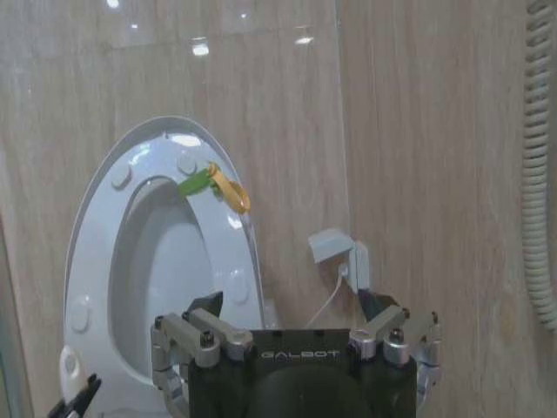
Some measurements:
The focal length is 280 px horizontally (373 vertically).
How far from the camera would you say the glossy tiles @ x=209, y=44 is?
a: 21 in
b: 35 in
b
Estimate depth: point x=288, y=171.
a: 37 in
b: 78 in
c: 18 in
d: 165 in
a
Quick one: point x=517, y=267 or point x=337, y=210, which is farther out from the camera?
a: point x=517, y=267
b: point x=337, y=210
b
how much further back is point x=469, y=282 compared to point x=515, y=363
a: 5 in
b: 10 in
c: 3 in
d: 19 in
c
